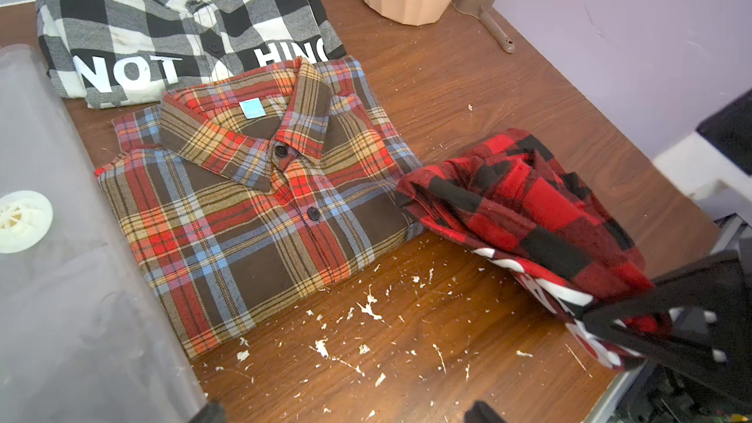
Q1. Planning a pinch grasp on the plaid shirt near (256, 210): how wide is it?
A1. 28.8 centimetres

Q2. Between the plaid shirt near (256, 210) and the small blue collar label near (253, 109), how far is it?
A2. 10.0 centimetres

